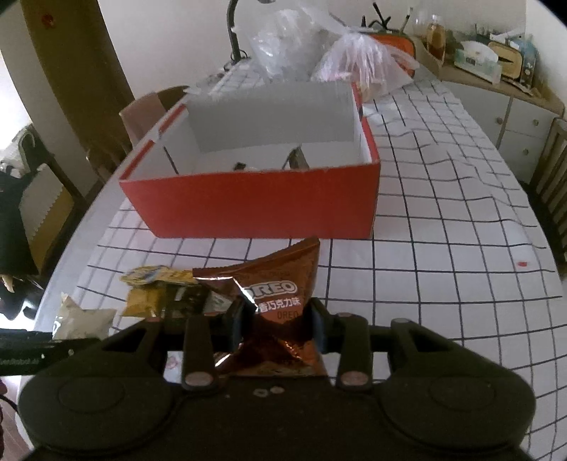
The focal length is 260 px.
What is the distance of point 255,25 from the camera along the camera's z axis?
0.548m

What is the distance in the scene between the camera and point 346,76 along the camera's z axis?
0.481 meters

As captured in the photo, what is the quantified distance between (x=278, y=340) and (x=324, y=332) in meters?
0.030

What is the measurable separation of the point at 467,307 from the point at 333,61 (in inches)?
21.34

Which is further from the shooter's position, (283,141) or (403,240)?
(283,141)

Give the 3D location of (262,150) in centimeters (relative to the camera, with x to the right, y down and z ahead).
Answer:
(-2.8, -15.4, 42.6)

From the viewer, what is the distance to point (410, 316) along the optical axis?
226 millimetres

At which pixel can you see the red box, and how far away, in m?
(248, 201), 0.256 m

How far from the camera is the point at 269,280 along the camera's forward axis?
0.423 ft

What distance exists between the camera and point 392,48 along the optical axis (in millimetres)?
413

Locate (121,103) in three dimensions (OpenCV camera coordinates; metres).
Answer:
(-1.620, -1.429, 2.092)

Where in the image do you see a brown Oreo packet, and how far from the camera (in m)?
[273, 305], 0.120 m

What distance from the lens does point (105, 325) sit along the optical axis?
0.642ft

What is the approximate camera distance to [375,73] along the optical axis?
0.444m

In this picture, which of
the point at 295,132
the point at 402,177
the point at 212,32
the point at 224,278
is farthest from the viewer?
the point at 212,32

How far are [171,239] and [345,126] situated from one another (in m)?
0.312

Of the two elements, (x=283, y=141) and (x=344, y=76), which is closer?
(x=283, y=141)

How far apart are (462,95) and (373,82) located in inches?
15.05

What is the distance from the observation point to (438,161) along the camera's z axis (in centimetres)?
34.2

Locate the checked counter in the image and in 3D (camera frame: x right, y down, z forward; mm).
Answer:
(443,248), at (190, 7, 263)
